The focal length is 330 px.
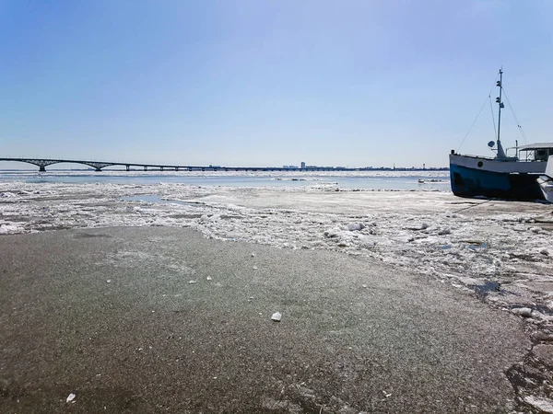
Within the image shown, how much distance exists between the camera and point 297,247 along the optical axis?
684 centimetres

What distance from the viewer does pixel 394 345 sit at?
2.90 metres

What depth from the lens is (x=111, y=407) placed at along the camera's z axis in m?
2.13

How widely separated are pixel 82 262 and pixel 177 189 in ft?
78.8

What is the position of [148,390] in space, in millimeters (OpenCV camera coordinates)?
(-890, 1282, 2285)

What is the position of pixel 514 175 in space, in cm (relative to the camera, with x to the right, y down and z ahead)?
(1545, -206, 2125)

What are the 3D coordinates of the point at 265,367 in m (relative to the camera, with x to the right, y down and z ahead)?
(-0.08, 1.26, 2.56)

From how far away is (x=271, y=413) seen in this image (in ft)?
6.81

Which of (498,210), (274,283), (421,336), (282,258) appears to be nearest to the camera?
(421,336)

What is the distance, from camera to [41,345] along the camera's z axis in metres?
2.89

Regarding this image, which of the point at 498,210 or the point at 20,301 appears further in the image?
the point at 498,210

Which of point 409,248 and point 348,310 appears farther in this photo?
point 409,248

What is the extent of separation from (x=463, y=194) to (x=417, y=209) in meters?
11.6

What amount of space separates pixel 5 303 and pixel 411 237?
24.6 ft

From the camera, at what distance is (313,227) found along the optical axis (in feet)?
30.8

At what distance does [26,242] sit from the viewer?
708 cm

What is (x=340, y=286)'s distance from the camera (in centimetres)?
446

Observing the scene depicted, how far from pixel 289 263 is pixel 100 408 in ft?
12.3

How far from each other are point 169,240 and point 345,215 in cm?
683

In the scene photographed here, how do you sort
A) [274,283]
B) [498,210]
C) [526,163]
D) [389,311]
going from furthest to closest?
[526,163] > [498,210] > [274,283] > [389,311]

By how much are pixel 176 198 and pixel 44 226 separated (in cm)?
1070

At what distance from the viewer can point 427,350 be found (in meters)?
2.81

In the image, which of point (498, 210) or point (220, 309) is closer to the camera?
point (220, 309)
